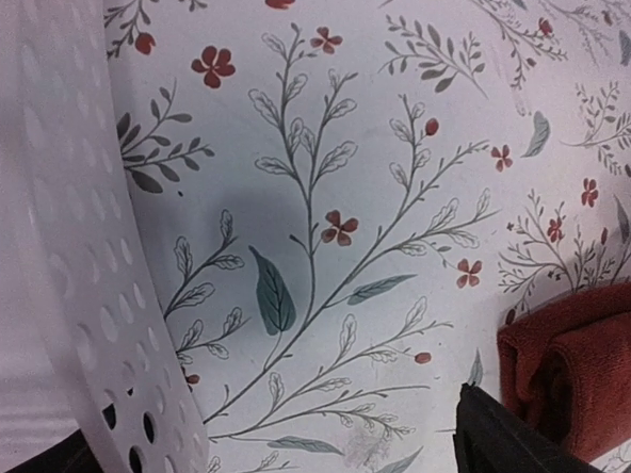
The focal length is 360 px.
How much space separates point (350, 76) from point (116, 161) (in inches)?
3.71

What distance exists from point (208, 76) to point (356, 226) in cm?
8.1

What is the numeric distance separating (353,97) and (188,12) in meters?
0.076

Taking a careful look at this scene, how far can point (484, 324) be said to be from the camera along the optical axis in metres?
0.154

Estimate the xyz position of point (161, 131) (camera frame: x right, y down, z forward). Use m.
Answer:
(-0.057, -0.039, 0.123)

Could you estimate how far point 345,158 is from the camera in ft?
0.446

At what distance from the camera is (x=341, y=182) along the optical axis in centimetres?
13.7

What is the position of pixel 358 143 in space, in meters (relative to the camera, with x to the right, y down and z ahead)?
(0.017, -0.036, 0.136)

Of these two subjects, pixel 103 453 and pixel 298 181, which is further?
pixel 298 181

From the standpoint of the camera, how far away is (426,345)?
0.489 ft

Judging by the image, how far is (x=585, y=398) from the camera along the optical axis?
11.0cm

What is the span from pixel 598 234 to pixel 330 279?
0.158 meters

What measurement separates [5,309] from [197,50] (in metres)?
0.136

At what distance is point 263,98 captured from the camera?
0.129 m

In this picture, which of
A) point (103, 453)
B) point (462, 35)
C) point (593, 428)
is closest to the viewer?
point (103, 453)

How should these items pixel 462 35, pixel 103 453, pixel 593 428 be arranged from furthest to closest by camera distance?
pixel 462 35 > pixel 593 428 > pixel 103 453

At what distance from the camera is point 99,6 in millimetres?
107

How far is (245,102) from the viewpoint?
128mm

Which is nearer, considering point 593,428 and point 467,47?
point 593,428

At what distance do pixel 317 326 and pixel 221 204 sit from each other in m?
0.060

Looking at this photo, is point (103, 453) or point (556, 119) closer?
point (103, 453)

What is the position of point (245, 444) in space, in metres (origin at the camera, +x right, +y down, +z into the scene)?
(-0.030, 0.092, 0.139)

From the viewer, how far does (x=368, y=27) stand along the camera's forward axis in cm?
13.3
